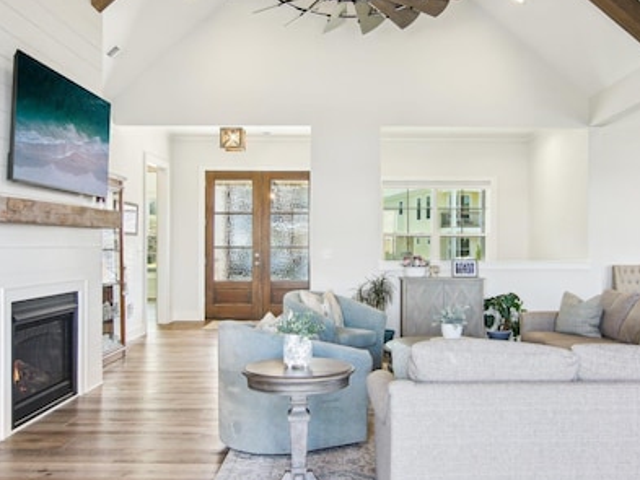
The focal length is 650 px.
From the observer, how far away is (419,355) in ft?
8.42

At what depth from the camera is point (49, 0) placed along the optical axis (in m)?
4.80

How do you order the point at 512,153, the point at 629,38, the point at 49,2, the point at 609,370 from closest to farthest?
the point at 609,370 < the point at 49,2 < the point at 629,38 < the point at 512,153

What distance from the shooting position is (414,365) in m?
2.58

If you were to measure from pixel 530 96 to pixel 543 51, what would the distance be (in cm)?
52

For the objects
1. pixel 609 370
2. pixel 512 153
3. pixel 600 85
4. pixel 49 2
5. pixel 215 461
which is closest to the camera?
pixel 609 370

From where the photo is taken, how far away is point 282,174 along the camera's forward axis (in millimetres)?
9964

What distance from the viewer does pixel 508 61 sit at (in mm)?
7281

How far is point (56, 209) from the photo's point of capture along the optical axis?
474 cm

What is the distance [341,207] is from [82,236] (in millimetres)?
2969

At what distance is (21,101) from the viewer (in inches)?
168

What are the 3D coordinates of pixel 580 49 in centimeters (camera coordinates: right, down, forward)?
(270, -198, 656)

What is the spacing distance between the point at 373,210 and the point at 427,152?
2514 millimetres

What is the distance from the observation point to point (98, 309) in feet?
19.1

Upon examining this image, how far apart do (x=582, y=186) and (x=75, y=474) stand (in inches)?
245

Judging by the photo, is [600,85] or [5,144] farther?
[600,85]

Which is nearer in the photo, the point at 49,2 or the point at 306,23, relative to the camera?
the point at 49,2

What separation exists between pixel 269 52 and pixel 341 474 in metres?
5.09

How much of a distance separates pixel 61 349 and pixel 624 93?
5741mm

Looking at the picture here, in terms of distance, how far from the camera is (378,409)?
9.34 feet

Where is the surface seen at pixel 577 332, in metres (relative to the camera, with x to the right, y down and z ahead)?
(2.29, 0.83, 5.70)

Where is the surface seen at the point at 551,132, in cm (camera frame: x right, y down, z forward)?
(306, -142, 840)

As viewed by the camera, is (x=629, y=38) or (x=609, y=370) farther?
(x=629, y=38)
